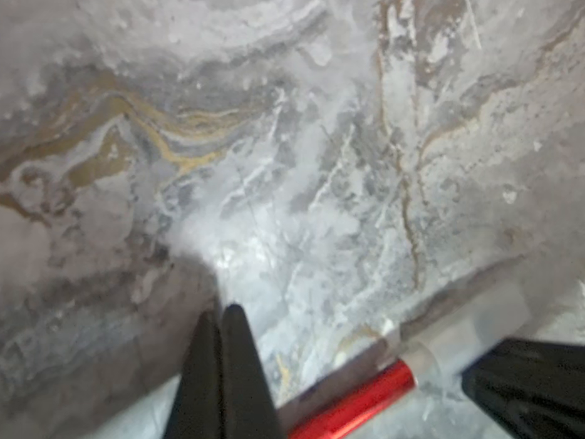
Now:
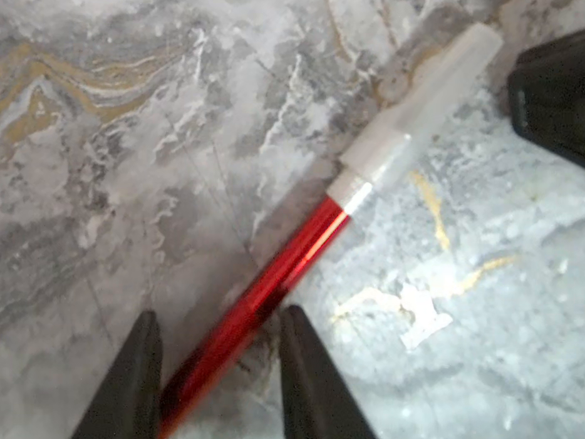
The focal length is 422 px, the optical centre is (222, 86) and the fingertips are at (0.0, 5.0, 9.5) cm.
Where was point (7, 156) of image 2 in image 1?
[66, 203]
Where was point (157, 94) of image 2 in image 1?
[234, 147]
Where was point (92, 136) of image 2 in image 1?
[164, 185]
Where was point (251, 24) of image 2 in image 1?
[323, 91]
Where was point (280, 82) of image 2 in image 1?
[335, 148]
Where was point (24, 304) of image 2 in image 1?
[59, 368]
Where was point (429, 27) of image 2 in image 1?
[439, 115]
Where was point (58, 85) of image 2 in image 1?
[137, 127]
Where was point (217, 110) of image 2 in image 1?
[282, 168]
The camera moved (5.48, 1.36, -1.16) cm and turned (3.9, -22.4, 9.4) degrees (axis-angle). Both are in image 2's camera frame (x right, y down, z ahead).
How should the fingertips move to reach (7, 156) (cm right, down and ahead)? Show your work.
Match in image 1: (66, 203)
Lens distortion: small
With the camera's turn undone = (66, 203) rotated by (-3.9, 22.4, -9.4) degrees = (258, 237)
Disparity in x = 258 - 7 = 251 px
Pixels from centre = 258 - 222 = 36 px
Depth = (focal length × move right - pixels from centre × move ahead) / disparity = (422 × 5.48 - 36 × (-1.16)) / 251 = (2312.56 - (-41.76)) / 251 = 2354.32 / 251 = 9.4 cm
Right of the camera = (x - centre x) × depth / focal length = (7 - 222) × 9.4 / 422 = -4.8 cm
Down from the camera = (y - centre y) × depth / focal length = (156 - 86) × 9.4 / 422 = 1.6 cm
Offset = (right, down, depth) - fingertips = (-4.8, 1.6, 9.4) - (0.0, 5.0, 9.5) = (-4.8, -3.4, -0.1) cm
Would closing now pinch that exact spot? no
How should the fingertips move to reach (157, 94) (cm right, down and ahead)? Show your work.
Match in image 1: (234, 147)
Lens distortion: small
With the camera's turn undone = (234, 147) rotated by (-3.9, 22.4, -9.4) degrees = (425, 167)
Disparity in x = 425 - 157 = 268 px
Pixels from centre = 425 - 222 = 203 px
Depth = (focal length × move right - pixels from centre × move ahead) / disparity = (422 × 5.48 - 203 × (-1.16)) / 268 = (2312.56 - (-235.48)) / 268 = 2548.04 / 268 = 9.5 cm
Right of the camera = (x - centre x) × depth / focal length = (157 - 222) × 9.5 / 422 = -1.5 cm
Down from the camera = (y - centre y) × depth / focal length = (94 - 86) × 9.5 / 422 = 0.2 cm
Offset = (right, down, depth) - fingertips = (-1.5, 0.2, 9.5) - (0.0, 5.0, 9.5) = (-1.5, -4.8, 0.0) cm
Would closing now pinch that exact spot? no
